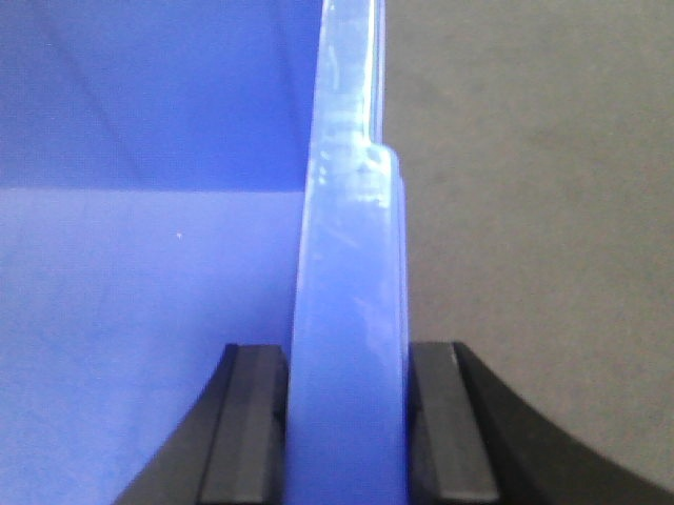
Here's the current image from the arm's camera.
Q1. Determine the distance from the spot at [450, 198] to the spot at [202, 289]. In millimetres, please.
A1. 293

Q2. closer to camera: the spot at [202, 289] or the spot at [457, 269]?
A2. spot at [202, 289]

Q3. From this vantage point, how far off is the spot at [18, 297] (millimetres)?
A3. 303

